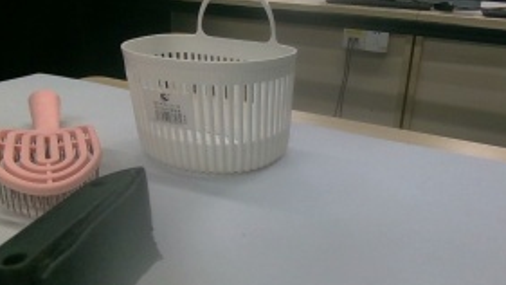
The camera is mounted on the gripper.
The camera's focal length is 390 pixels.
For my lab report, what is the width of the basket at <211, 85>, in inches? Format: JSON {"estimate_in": 5.6}
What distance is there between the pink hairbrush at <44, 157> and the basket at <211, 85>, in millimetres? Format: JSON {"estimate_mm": 133}
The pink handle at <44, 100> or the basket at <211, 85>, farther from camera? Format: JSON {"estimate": "pink handle"}
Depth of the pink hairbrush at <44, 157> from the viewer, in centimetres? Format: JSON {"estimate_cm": 28.5}
